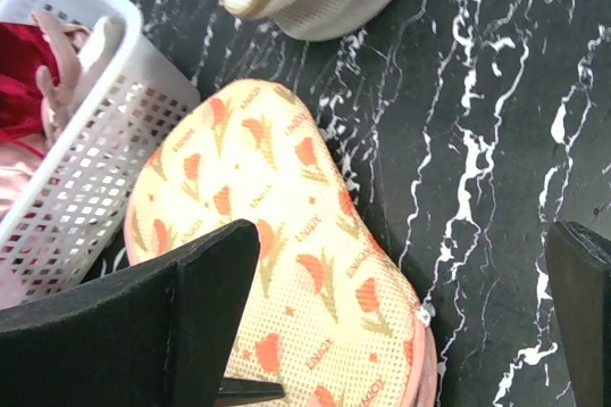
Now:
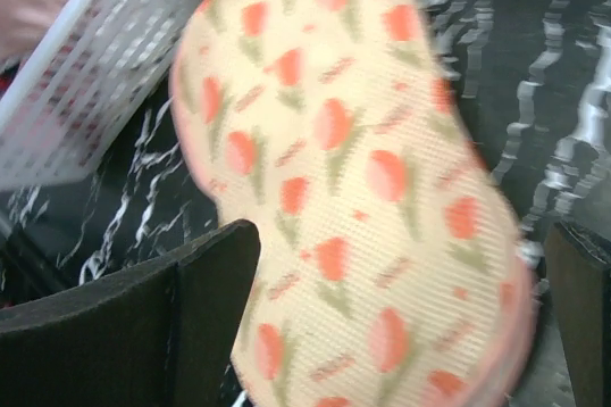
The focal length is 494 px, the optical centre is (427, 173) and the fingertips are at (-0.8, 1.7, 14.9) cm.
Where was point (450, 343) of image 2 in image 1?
[370, 402]
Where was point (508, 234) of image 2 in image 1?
[408, 302]
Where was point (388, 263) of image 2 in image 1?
[315, 346]
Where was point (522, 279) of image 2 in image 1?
[424, 336]
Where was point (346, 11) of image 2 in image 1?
[266, 149]
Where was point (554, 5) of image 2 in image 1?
[428, 120]
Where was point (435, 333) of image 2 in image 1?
[358, 397]
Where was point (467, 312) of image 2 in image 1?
[381, 372]
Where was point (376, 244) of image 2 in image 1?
[304, 333]
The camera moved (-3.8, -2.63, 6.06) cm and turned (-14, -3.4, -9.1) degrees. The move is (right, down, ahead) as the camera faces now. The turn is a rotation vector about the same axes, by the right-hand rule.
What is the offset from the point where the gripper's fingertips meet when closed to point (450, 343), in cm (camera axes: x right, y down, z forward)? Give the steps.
Match in image 1: (370, 402)
Lens distortion: small
Without the rotation = (370, 402) rotated by (14, 3.4, 9.1) degrees = (379, 259)
Shift in y = 259 - 343 = -84 px
Pixels from centre = 259 - 173 = 86 px
Depth = (focal length * move down - pixels from centre * move ahead) / shift = (494 * (-2.63) - 86 * 6.06) / (-84) = (-1299.22 - 521.16) / (-84) = -1820.38 / (-84) = 21.7 cm
Right of the camera = (x - centre x) * depth / focal length = (450 - 427) * 21.7 / 494 = 1.0 cm
Down from the camera = (y - centre y) * depth / focal length = (343 - 173) * 21.7 / 494 = 7.5 cm
From the fingertips = (right, down, depth) - fingertips = (1.0, 7.5, 21.7) - (-0.8, 1.7, 14.9) = (1.8, 5.8, 6.8) cm
Is that point where the fingertips would close? no
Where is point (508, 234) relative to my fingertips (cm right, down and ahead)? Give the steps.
Match in image 1: (408, 302)
Lens distortion: small
Without the rotation = (408, 302) rotated by (14, 3.4, 9.1) degrees = (427, 177)
Shift in x = 427 - 508 = -81 px
Pixels from centre = 427 - 427 = 0 px
Depth = (focal length * move right - pixels from centre * move ahead) / shift = (494 * (-3.8) - 0 * 6.06) / (-81) = (-1877.2 - 0) / (-81) = -1877.2 / (-81) = 23.2 cm
Right of the camera = (x - centre x) * depth / focal length = (508 - 427) * 23.2 / 494 = 3.8 cm
Down from the camera = (y - centre y) * depth / focal length = (234 - 173) * 23.2 / 494 = 2.9 cm
From the fingertips = (right, down, depth) - fingertips = (3.8, 2.9, 23.2) - (-0.8, 1.7, 14.9) = (4.6, 1.2, 8.3) cm
Is that point where the fingertips would close? no
